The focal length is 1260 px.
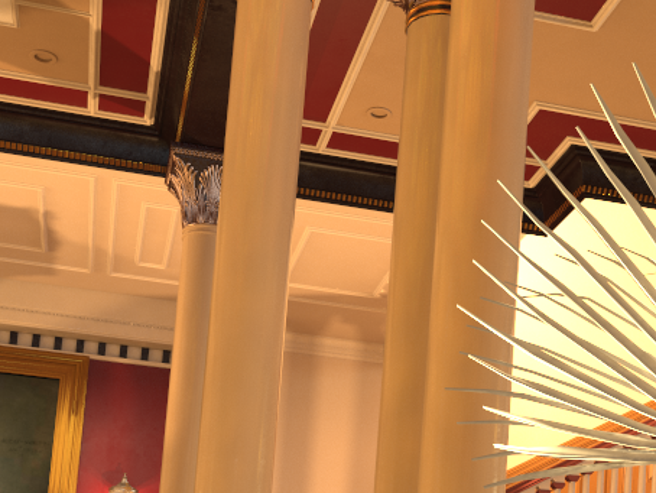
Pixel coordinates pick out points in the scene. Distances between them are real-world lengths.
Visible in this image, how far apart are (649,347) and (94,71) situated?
8.69 meters

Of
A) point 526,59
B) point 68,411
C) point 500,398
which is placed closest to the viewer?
point 500,398

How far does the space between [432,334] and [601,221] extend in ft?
36.4

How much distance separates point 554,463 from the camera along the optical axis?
14.6m

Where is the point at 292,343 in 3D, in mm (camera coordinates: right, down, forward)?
(-404, 1078, 14516)

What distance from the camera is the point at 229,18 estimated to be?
7763 millimetres

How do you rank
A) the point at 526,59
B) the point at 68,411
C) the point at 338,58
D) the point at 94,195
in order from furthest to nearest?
1. the point at 68,411
2. the point at 94,195
3. the point at 338,58
4. the point at 526,59

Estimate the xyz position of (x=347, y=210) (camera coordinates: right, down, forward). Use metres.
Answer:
(0.16, -0.29, 11.21)

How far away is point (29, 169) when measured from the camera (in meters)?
11.0

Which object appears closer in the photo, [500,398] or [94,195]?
[500,398]

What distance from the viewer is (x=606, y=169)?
528mm

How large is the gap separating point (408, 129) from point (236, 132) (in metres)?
0.83

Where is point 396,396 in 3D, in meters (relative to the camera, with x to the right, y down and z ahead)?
(0.32, 0.67, 5.80)

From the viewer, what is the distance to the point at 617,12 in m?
7.94

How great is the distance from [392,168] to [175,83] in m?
1.88

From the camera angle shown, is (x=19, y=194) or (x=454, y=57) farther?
(x=19, y=194)

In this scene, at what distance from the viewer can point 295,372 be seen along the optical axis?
47.3 feet

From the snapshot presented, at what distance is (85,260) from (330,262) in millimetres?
2436

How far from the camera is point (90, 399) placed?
13.6m

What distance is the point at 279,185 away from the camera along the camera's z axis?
6.00 metres

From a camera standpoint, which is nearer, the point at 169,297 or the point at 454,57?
the point at 454,57

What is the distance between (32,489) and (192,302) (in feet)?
16.6

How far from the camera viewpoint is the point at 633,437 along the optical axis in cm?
49
